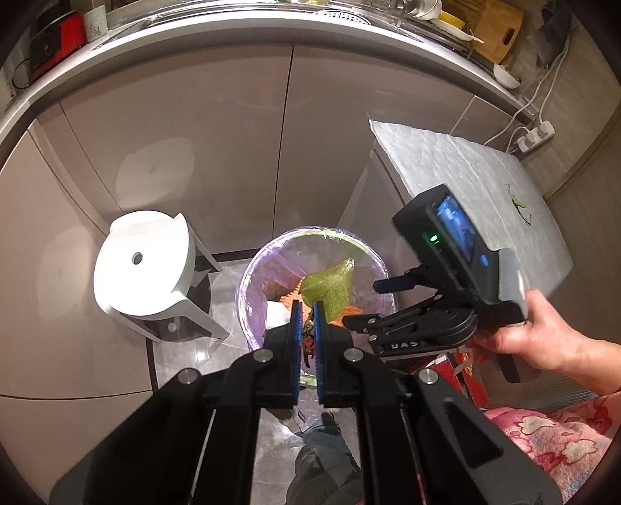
Looking at this photo, is point (276, 209) or point (424, 140) farther from where the picture was taken?
Options: point (276, 209) | point (424, 140)
point (276, 209)
what depth is point (179, 241) at
Options: 34.1cm | 50.5cm | 15.6cm | 23.1cm
50.5cm
I need to know which is nearer the camera, point (310, 72) or point (433, 326).
Options: point (433, 326) | point (310, 72)
point (433, 326)
Please report the distance between the lens and point (340, 212).
Options: 47.2cm | 78.5cm | 217.1cm | 130.6cm
78.5cm
So how far away from us is point (276, 270) in this picture?
Options: 348.0cm | 85.2cm | 172.2cm | 42.2cm
42.2cm
In three-dimensional space, how far apart are point (433, 326) and point (179, 241)?
Options: 28.5cm | 53.4cm
53.4cm
